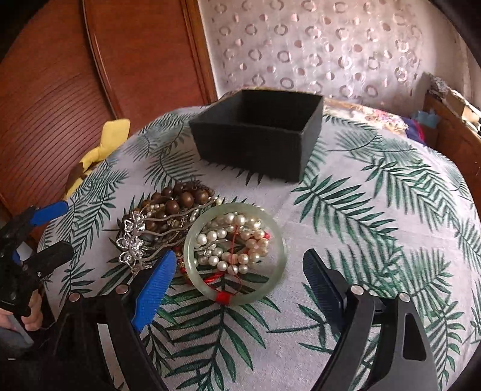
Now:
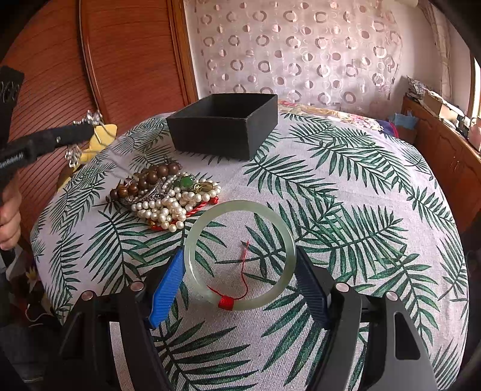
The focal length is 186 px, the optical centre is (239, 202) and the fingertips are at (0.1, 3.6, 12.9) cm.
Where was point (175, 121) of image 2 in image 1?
[202, 127]
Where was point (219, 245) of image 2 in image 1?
[270, 309]
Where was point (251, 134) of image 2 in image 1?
[304, 152]
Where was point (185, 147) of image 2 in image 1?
[214, 159]
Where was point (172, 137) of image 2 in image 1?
[196, 142]
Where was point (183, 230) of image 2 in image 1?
[223, 284]
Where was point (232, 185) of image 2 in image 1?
[281, 221]
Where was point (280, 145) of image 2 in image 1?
[329, 161]
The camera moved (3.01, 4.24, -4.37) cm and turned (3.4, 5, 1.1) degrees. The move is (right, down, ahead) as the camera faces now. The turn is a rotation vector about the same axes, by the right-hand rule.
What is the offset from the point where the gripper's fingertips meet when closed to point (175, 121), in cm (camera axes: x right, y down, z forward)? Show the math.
Match in image 1: (202, 127)
Lens distortion: too large to triangulate
Depth ≈ 22.6 cm
Right of the camera ≈ -8.8 cm
Down from the camera ≈ -11.1 cm
From the fingertips = (right, down, depth) − fingertips = (-8.8, -11.1, 22.6) − (0.1, 3.6, 12.9) = (-8.9, -14.7, 9.7) cm
Would the fingertips close on that exact spot? no
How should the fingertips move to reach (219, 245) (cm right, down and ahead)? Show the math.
Match in image 1: (270, 309)
Lens distortion: too large to triangulate
Depth ≈ 14.9 cm
Right of the camera = (x − centre x) × depth / focal length = (219 − 239) × 14.9 / 186 = -1.6 cm
Down from the camera = (y − centre y) × depth / focal length = (245 − 202) × 14.9 / 186 = 3.4 cm
From the fingertips = (right, down, depth) − fingertips = (-1.6, 3.4, 14.9) − (0.1, 3.6, 12.9) = (-1.7, -0.2, 2.0) cm
Would the fingertips close on that exact spot? no
